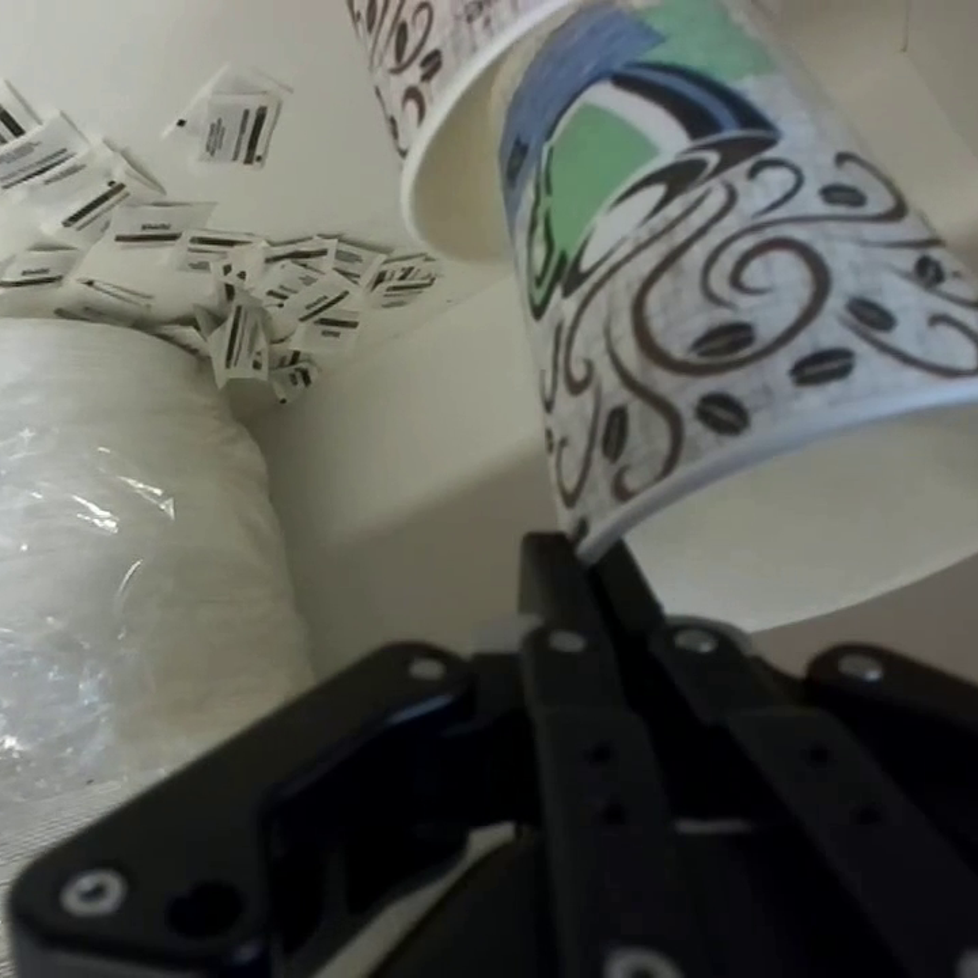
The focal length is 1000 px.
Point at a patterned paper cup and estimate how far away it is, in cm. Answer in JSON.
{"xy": [819, 429], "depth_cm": 13.0}
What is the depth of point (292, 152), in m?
0.367
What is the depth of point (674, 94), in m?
0.174
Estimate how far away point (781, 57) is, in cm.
18.3
